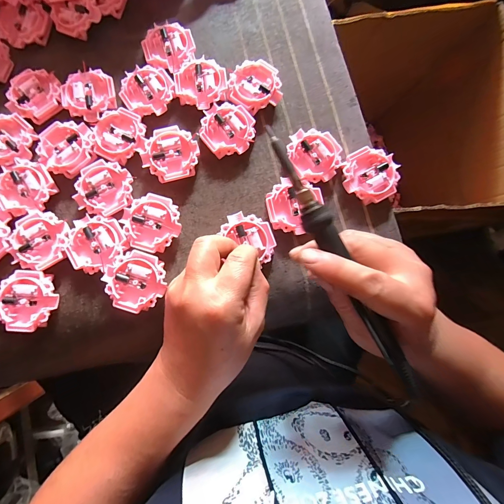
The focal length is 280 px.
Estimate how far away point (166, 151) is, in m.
0.27
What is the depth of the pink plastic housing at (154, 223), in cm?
26.9
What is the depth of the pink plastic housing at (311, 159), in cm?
28.0
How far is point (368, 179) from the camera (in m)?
0.27
